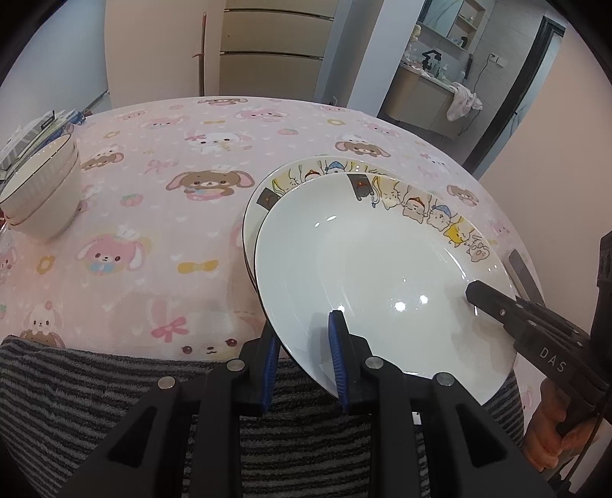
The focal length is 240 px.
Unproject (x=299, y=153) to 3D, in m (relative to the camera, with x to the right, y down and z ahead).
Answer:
(-0.008, -0.142, 0.297)

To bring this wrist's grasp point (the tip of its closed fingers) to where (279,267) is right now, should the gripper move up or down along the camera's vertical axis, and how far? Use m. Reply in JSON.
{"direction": "up", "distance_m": 0.030}

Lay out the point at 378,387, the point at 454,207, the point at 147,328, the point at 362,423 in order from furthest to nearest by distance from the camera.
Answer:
the point at 454,207, the point at 147,328, the point at 362,423, the point at 378,387

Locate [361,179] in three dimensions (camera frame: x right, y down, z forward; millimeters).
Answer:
(49, -70, 196)

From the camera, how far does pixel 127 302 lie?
14.9cm

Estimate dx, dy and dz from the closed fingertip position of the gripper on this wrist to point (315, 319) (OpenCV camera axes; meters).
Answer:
(0.006, 0.000, 0.001)

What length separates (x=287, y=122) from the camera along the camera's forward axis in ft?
1.135

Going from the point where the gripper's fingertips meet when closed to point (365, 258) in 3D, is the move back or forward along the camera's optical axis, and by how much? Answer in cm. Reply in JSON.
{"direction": "forward", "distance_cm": 4.3}

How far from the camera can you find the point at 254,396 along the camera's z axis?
0.215ft

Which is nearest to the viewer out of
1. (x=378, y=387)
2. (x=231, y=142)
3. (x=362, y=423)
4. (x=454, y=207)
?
(x=378, y=387)

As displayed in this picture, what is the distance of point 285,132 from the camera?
1.064ft

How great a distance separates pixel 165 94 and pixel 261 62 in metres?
0.832

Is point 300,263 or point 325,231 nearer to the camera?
point 300,263

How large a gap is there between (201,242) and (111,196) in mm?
150

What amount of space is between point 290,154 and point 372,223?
164 mm

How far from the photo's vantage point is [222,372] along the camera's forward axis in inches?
2.82

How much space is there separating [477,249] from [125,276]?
317mm

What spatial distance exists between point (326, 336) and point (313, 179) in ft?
0.377

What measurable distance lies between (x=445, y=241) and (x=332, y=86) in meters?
1.676

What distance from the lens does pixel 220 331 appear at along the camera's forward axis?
0.158 m

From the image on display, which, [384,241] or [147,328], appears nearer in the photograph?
[147,328]

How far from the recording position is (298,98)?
1.069 m

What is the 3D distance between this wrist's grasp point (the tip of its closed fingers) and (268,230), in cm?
5.7

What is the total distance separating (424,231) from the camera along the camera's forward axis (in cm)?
20.0

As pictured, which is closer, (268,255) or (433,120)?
(268,255)

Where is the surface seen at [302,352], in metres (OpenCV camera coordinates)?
(-0.002, 0.045, 0.106)

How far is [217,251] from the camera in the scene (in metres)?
0.193
